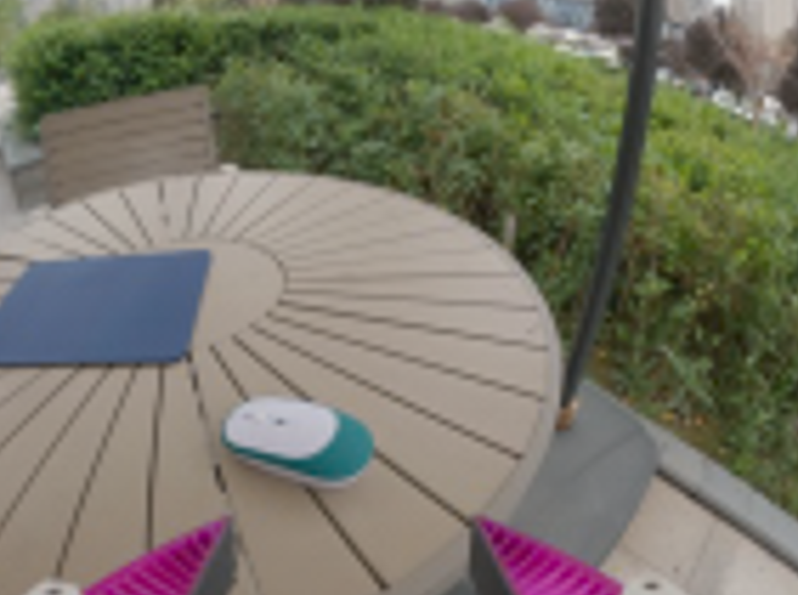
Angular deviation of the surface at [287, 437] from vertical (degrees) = 81
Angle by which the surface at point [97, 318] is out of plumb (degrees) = 89
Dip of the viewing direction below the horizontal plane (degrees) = 31
